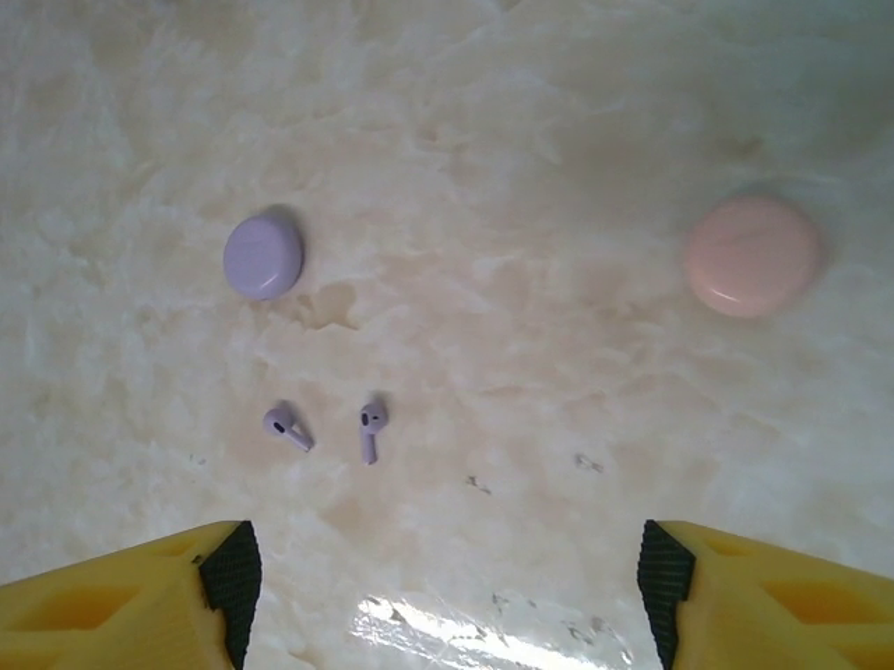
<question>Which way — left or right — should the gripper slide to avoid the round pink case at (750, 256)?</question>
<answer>Left</answer>
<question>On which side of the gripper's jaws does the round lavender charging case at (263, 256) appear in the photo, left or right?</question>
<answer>Left</answer>
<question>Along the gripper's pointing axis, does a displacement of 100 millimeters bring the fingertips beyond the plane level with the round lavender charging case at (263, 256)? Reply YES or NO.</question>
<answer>NO</answer>
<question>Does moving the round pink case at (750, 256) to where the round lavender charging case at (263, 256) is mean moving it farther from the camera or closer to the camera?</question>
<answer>Farther</answer>
